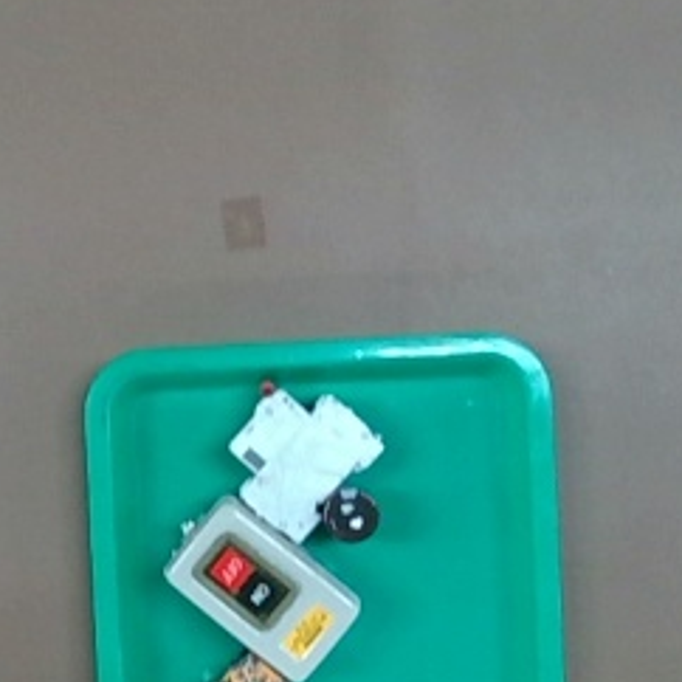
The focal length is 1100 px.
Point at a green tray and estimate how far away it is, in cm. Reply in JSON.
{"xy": [517, 632], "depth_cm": 63.2}
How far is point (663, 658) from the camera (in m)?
0.641
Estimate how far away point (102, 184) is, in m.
0.642
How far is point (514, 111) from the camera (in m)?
0.635
